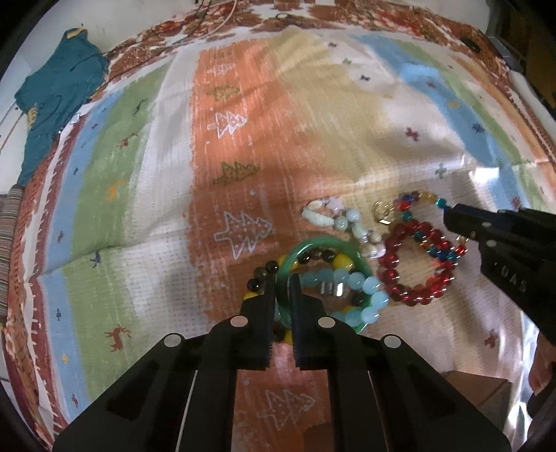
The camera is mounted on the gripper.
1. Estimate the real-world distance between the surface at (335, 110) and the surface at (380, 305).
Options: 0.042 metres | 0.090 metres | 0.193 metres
0.193 metres
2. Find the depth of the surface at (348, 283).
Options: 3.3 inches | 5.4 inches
5.4 inches
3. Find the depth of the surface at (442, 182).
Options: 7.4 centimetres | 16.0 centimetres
16.0 centimetres
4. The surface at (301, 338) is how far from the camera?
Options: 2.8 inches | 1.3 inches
2.8 inches
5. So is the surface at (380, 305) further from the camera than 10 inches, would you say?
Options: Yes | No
No
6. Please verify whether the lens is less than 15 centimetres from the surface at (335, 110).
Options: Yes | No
No
